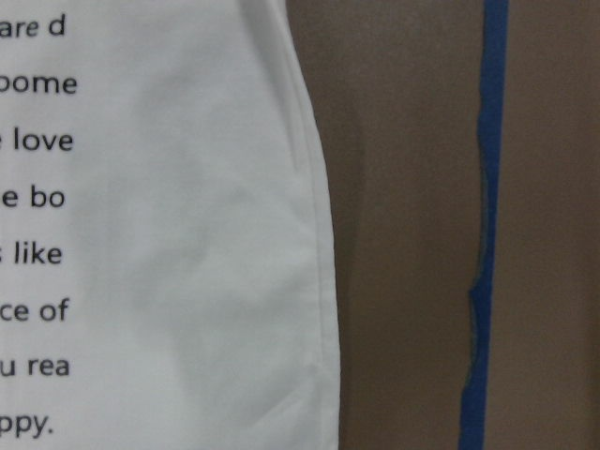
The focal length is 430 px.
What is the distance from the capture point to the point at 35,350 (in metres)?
0.17

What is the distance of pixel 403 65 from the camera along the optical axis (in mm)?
174

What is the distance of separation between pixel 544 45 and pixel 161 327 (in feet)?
0.62

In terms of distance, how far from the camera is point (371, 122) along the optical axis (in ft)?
0.57

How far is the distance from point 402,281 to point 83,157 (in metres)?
0.14

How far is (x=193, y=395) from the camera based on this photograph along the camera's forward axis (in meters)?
0.17

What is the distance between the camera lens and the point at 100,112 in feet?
0.56

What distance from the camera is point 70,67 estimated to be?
6.66 inches

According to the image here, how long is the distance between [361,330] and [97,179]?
120mm

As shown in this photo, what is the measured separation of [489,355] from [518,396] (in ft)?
0.07

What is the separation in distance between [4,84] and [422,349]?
0.20 meters

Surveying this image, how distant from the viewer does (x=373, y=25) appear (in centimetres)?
17.3

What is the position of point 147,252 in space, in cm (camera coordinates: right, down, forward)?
(-6.1, 1.1, 17.1)

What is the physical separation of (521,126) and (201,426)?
175 mm

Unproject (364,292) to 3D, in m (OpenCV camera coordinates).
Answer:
(0.025, 0.028, 0.174)

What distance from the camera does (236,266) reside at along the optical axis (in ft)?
0.56

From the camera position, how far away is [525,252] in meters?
0.17

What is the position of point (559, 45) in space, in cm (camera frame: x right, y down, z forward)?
(10.4, -7.2, 17.4)
